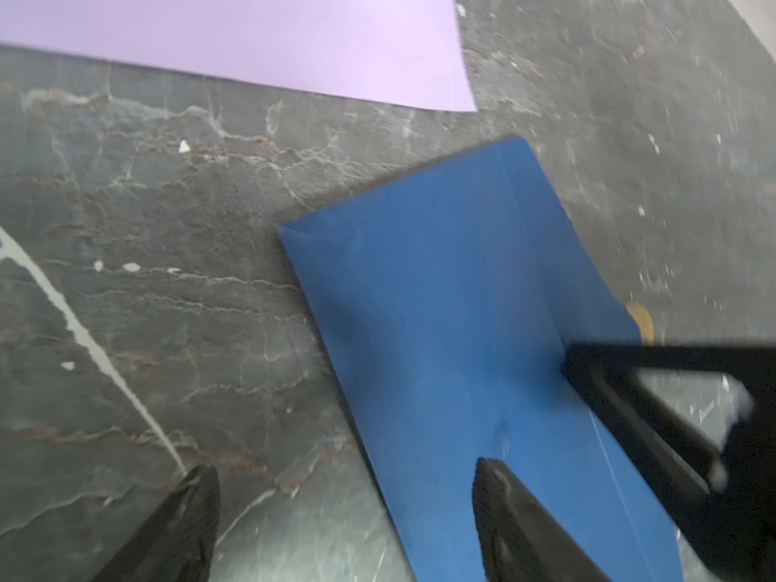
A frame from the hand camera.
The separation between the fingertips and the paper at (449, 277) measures 8.4 cm.
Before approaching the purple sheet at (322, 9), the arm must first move 0.9 cm left and 10.0 cm up.
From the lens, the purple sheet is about 14.3 cm away.
